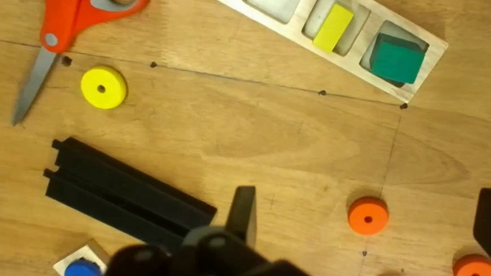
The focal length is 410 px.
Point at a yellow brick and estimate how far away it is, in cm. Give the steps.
Position in the image: (339, 16)
Edge pixels: (321, 49), (345, 7)
Span in pixels = sqrt((345 - 321)^2 + (49 - 7)^2) = 48 px
Real span ≈ 3.2 cm
Distance = focal length * real span / span in pixels = 410 * 3.2 / 48 = 27.3 cm
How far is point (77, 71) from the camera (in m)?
0.357
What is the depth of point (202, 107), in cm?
35.9
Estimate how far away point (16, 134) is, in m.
0.389
